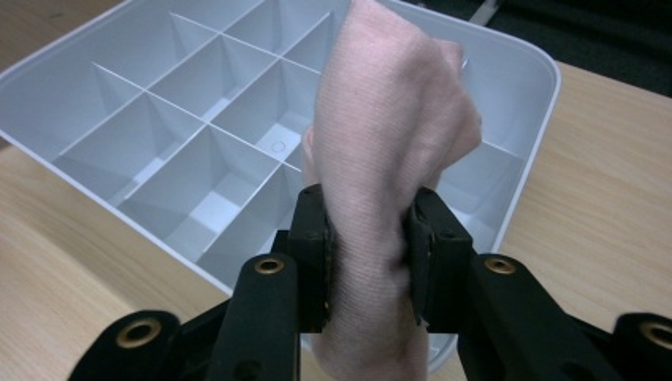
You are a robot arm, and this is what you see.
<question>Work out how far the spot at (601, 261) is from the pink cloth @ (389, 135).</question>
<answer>0.244m</answer>
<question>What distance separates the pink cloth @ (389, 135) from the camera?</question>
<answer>0.079m</answer>
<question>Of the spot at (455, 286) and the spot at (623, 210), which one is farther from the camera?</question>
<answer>the spot at (623, 210)</answer>
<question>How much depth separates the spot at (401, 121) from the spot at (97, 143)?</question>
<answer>0.151m</answer>
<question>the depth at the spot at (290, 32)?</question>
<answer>0.336m</answer>
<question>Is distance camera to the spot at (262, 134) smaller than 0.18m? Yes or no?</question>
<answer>no</answer>
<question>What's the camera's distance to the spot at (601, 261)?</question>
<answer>0.238m</answer>
